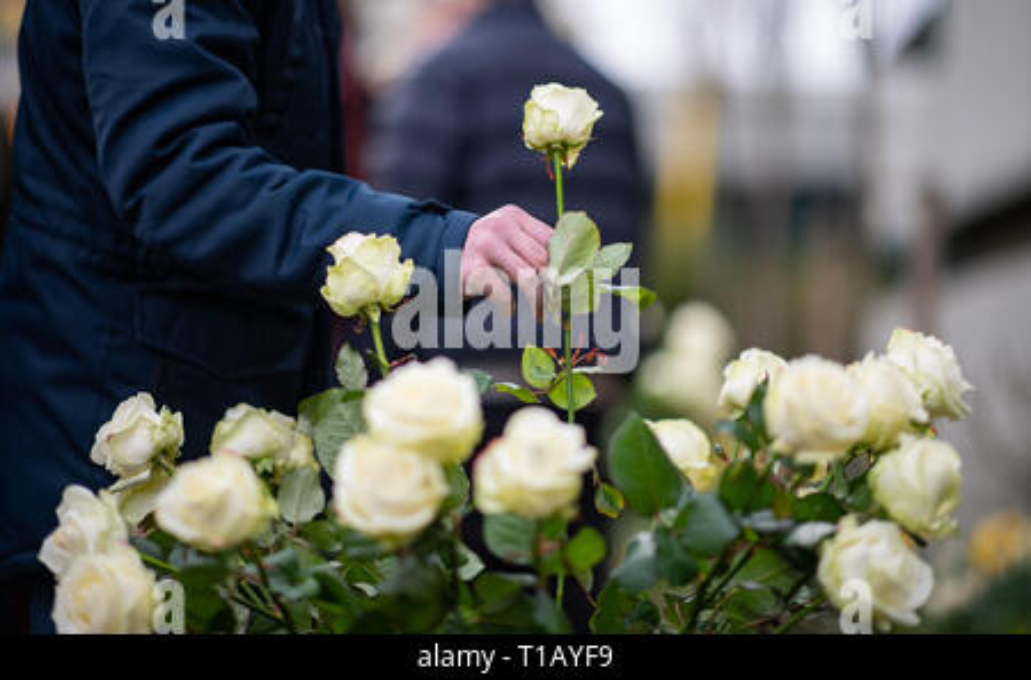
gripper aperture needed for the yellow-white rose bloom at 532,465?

Approximately 6.8 centimetres

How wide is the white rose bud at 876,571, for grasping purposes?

Approximately 6.4 centimetres

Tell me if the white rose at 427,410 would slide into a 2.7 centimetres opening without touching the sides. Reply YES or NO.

NO

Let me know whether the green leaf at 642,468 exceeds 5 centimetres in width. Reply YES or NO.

NO

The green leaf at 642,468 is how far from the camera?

Approximately 98.9 centimetres

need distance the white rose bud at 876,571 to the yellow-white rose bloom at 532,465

Approximately 20.5 centimetres

